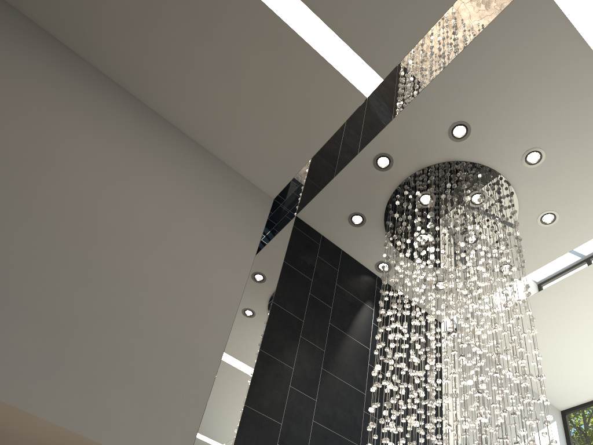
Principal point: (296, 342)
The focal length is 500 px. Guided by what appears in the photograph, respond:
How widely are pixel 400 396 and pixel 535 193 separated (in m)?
2.33

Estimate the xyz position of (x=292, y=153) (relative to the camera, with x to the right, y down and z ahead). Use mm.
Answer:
(-36, -1820, 4820)

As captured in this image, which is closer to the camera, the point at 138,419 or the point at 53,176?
the point at 138,419

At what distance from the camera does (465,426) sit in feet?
9.94

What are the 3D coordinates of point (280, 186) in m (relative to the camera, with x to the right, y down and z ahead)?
(-0.16, -1.60, 5.13)

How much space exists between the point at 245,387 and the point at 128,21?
3.18 m

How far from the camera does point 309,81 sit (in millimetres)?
4269

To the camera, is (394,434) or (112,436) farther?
(394,434)

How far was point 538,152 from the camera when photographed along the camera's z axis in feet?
14.5

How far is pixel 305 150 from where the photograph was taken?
477cm

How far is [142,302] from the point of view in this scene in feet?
12.3

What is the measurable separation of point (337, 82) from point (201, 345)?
2.50 meters

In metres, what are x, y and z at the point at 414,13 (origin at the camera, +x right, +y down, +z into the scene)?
(0.89, -2.47, 3.75)

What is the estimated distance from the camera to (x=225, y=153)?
4939 mm

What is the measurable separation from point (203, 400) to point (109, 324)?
86 centimetres

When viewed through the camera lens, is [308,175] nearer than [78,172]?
No

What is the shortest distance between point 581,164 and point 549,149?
13.2 inches

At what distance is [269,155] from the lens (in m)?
4.88

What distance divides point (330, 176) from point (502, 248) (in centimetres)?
178

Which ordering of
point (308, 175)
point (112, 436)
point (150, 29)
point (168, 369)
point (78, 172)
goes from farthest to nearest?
1. point (308, 175)
2. point (150, 29)
3. point (78, 172)
4. point (168, 369)
5. point (112, 436)

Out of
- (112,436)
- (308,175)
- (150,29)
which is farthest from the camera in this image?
(308,175)

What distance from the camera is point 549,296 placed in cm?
567

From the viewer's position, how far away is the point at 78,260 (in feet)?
11.7
